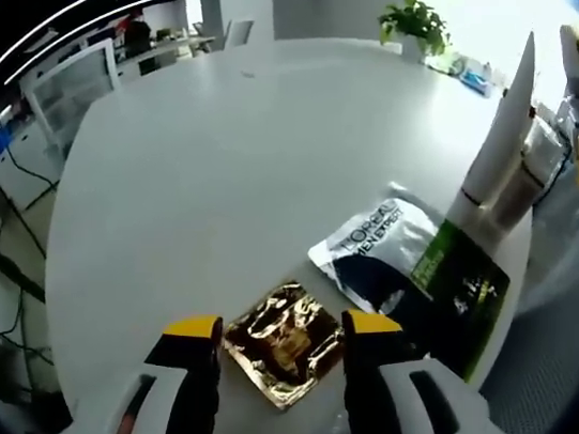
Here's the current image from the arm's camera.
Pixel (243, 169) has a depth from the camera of 0.22 m.
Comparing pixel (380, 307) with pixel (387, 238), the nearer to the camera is pixel (380, 307).
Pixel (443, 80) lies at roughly 0.56 m from the camera.
